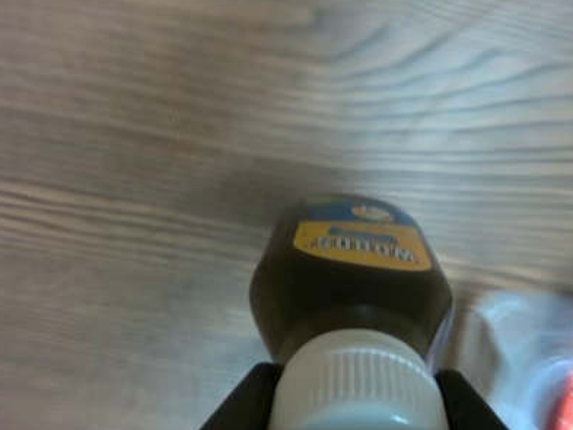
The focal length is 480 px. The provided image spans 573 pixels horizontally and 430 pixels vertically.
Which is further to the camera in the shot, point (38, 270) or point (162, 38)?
point (38, 270)

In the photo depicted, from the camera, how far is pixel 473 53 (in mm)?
245

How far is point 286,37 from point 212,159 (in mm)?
77

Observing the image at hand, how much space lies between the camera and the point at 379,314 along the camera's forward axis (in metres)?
0.096

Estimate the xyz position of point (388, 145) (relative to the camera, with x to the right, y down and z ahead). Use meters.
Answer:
(0.057, -0.039, 0.260)

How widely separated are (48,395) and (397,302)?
0.286 meters

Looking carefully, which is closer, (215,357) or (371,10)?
(371,10)

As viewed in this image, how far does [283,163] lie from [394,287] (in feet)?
0.565

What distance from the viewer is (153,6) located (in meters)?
0.254

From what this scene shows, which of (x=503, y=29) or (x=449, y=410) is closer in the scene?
(x=449, y=410)

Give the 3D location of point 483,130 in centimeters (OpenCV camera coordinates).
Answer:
(11.1, -4.8, 25.4)

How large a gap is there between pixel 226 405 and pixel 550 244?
254mm

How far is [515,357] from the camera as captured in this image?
0.284 meters

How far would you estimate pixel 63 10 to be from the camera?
258mm

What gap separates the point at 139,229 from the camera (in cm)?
28.3

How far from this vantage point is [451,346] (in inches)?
11.24

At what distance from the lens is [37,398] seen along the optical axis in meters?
0.313

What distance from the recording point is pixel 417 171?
26.2 centimetres

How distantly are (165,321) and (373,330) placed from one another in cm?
22.8

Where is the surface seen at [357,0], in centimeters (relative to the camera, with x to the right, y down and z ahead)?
(3.8, -11.2, 24.5)

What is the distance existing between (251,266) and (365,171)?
0.086 metres

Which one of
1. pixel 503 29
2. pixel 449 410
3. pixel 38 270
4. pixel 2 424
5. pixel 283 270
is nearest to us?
pixel 449 410

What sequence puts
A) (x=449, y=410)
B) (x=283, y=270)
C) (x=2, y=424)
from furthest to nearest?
(x=2, y=424) > (x=283, y=270) > (x=449, y=410)
